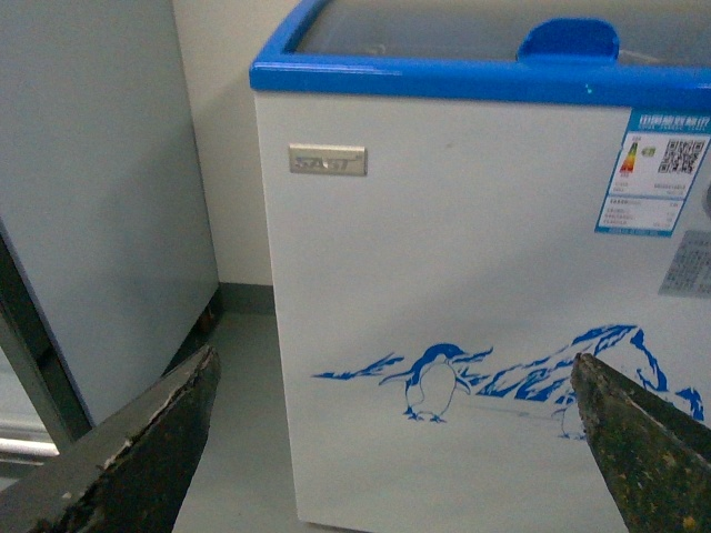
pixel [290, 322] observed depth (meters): 0.51
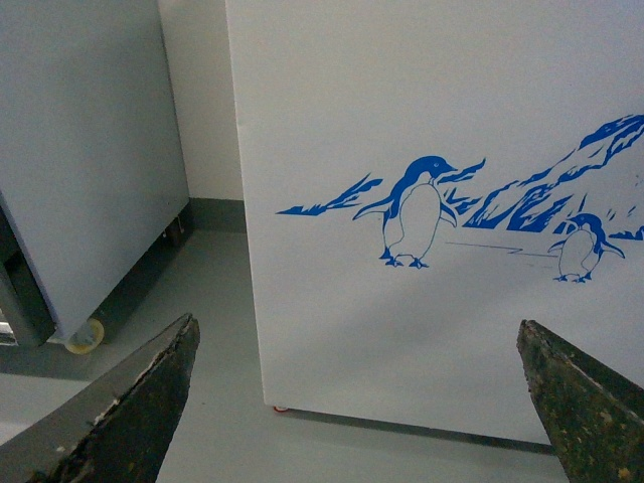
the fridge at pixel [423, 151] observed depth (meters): 0.37
